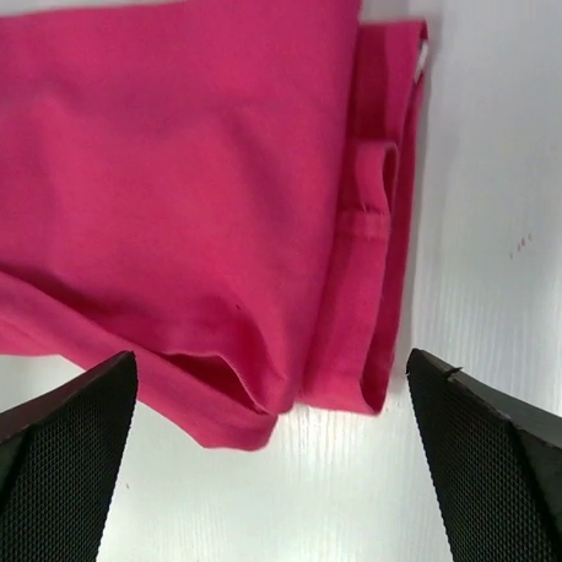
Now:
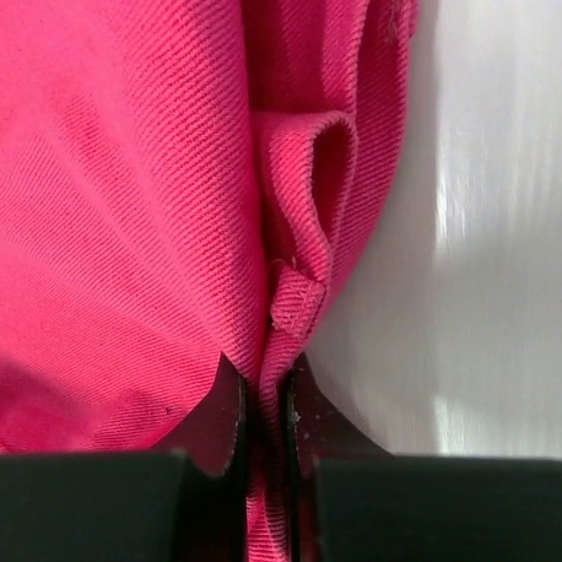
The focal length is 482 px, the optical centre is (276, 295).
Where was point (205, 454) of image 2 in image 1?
on the gripper
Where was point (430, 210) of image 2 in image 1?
[417, 204]
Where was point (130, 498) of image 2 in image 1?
on the gripper
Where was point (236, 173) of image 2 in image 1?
[338, 171]
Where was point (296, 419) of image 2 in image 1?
on the gripper
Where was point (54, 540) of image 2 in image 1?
on the gripper
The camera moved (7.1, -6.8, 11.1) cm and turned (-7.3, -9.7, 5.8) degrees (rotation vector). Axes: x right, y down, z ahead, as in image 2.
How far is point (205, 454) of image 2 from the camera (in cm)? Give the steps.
In image 1: it moves with the camera, so can't triangulate
Depth by eye ≈ 7.5 cm
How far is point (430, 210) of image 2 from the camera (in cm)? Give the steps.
In image 1: (417, 204)
Lens distortion: small
Without the rotation = (417, 204) rotated by (7.3, 9.7, -5.8) degrees = (504, 110)
Parallax in y = 110 - 210 = -100 px
Pixels from centre = 110 - 295 = -185 px
Depth = (focal length * move down - pixels from centre * move ahead) / parallax = (482 * (-6.8) - (-185) * 11.1) / (-100) = (-3277.6 - (-2053.5)) / (-100) = -1224.1 / (-100) = 12.2 cm
